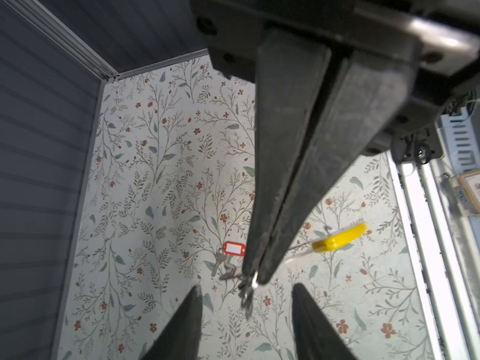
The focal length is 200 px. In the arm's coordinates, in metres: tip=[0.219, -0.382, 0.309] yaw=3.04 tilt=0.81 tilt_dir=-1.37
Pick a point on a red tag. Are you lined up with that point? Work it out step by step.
Red tag: at (232, 248)
Spot straight below the gripper: (292, 260)
Gap right in the picture ≈ -0.111 m
Gap up in the picture ≈ 0.020 m
Picture right, in the arm's axes = (cos(yaw), sin(yaw)) = (cos(3.04), sin(3.04)) = (-0.995, 0.101)
Picture up, in the arm's axes = (-sin(yaw), cos(yaw)) = (-0.101, -0.995)
Move = gap right × picture right + gap up × picture up = -0.111 × (-0.995, 0.101) + 0.020 × (-0.101, -0.995) = (0.108, -0.031) m
Target = tip + move = (0.219, -0.382) + (0.108, -0.031) = (0.327, -0.413) m
Length of the move = √(0.108² + (-0.031)²) = 0.112 m
Lined up (within 0.02 m)? 0.112 ≥ 0.02, so no
